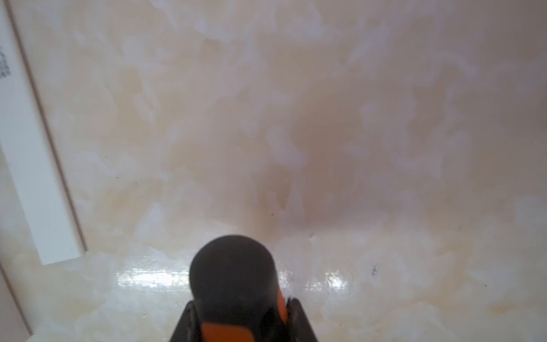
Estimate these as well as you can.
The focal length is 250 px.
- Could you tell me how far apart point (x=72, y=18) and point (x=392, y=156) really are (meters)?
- 0.185 m
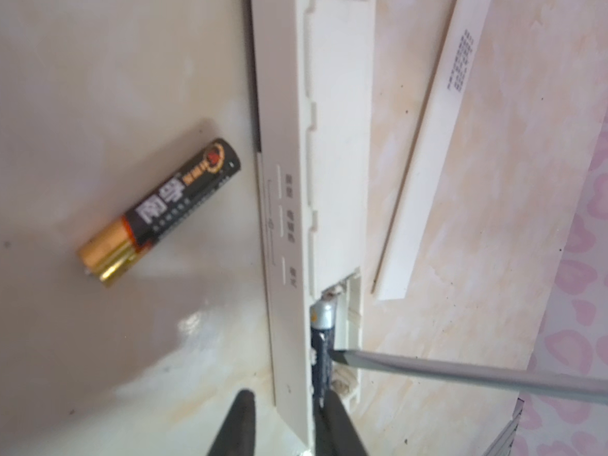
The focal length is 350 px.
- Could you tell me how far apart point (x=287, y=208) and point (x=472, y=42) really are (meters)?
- 0.138 m
